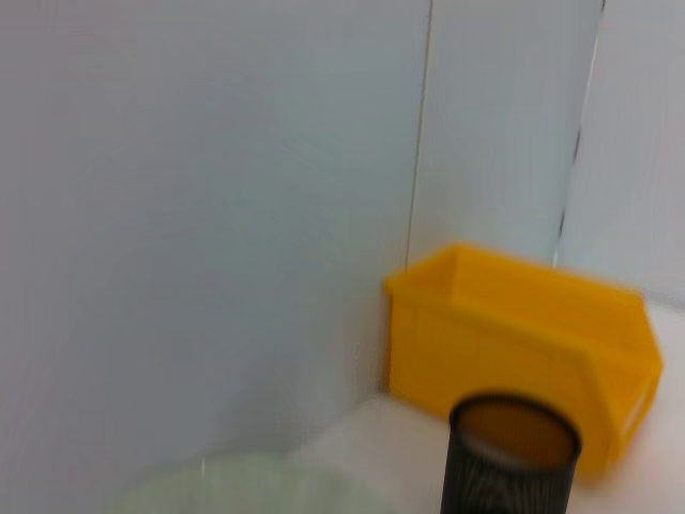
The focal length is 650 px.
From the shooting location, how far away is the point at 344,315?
0.559 meters

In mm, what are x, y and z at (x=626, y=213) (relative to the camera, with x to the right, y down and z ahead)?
(389, -61, 876)

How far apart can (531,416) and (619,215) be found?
0.528 metres

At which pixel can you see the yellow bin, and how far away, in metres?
[524, 343], 0.492 metres

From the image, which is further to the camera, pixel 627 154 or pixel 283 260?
pixel 627 154

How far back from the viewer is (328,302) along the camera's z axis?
0.535 m

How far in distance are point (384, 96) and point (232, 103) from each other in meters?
0.159

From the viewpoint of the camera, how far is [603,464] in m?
0.490

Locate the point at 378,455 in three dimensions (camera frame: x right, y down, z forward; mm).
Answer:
(34, 152, 508)

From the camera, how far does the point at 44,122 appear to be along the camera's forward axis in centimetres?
30.7

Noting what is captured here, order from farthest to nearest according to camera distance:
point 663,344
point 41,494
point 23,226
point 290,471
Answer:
1. point 663,344
2. point 290,471
3. point 41,494
4. point 23,226

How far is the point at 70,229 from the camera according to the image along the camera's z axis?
0.336m

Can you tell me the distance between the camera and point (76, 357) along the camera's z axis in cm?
36.1

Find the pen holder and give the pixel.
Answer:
[514,455]

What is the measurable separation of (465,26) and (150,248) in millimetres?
351

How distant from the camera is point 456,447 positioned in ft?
1.368

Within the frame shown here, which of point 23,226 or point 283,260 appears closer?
point 23,226

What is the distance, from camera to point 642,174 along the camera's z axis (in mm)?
849

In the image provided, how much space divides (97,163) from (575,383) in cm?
35.5
